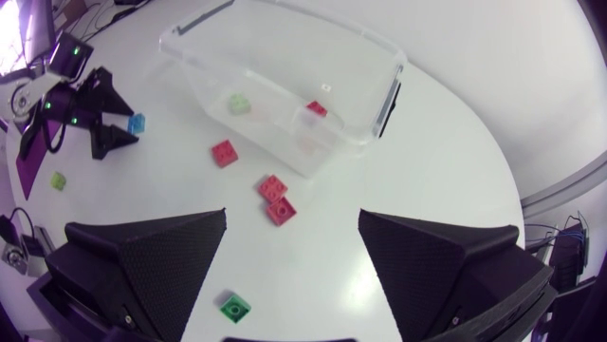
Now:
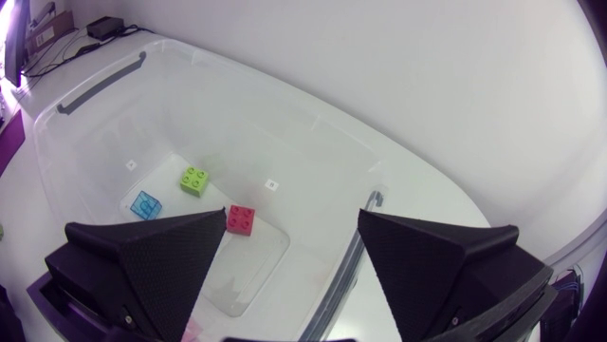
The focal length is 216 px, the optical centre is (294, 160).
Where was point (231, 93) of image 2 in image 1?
[308, 20]
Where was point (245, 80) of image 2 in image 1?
[318, 12]
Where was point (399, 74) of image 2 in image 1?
[413, 13]
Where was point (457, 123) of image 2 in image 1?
[462, 52]
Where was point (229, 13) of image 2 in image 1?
out of view
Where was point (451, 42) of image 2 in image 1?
out of view
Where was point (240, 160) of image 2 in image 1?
[311, 63]
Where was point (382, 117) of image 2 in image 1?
[402, 46]
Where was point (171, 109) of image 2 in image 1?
[250, 37]
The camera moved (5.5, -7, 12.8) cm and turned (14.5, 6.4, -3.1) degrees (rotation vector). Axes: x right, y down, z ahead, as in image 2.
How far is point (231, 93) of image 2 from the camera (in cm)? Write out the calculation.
In image 1: (308, 20)
Lens distortion: too large to triangulate
Depth ≈ 19.0 cm
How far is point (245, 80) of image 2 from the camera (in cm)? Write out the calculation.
In image 1: (318, 12)
Lens distortion: too large to triangulate
Depth ≈ 17.6 cm
